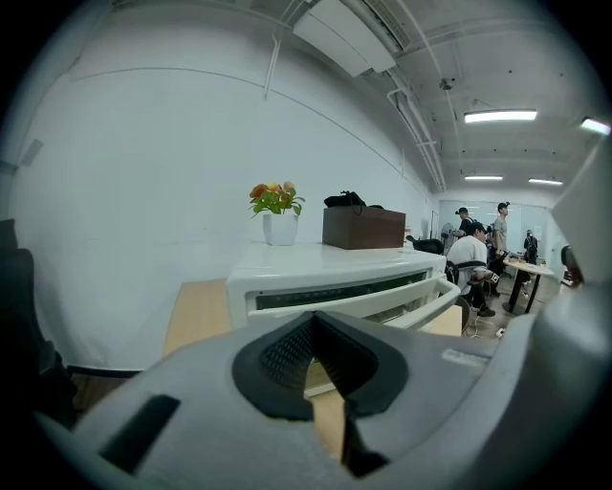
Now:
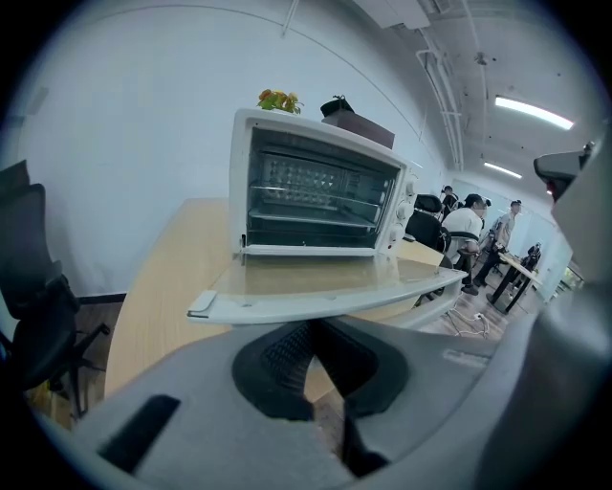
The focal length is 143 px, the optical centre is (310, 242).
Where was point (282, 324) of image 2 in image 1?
on the gripper
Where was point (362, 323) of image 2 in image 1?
on the gripper
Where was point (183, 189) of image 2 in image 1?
[178, 273]
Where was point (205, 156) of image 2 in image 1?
[198, 236]
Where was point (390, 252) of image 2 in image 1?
hidden
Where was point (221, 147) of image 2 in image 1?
[215, 226]
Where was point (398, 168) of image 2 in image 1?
[423, 271]
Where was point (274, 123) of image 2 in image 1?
[288, 290]
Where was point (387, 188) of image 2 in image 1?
hidden
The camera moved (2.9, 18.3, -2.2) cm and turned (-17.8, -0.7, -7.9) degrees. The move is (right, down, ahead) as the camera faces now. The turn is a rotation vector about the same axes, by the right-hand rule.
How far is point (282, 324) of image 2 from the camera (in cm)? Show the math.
Same point in image 1: it moves with the camera, so can't triangulate
Depth by eye ≈ 8.2 cm
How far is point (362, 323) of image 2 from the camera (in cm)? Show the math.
Same point in image 1: it moves with the camera, so can't triangulate
Depth by eye ≈ 7.9 cm
